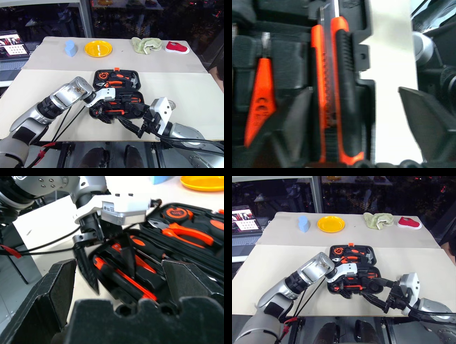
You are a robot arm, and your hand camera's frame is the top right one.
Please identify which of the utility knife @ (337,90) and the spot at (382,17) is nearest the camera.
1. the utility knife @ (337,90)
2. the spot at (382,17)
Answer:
1. the utility knife @ (337,90)
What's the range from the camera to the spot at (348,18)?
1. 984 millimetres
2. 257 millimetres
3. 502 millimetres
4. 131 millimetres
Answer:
4. 131 millimetres
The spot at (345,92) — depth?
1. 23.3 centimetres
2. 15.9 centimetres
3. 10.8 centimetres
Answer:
3. 10.8 centimetres
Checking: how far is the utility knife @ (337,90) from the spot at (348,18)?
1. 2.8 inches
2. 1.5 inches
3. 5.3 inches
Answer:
1. 2.8 inches
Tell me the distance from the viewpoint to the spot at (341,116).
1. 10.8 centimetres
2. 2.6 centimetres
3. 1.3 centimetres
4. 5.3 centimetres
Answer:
1. 10.8 centimetres
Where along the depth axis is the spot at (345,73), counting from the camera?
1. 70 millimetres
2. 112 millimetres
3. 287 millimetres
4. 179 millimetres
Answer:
2. 112 millimetres
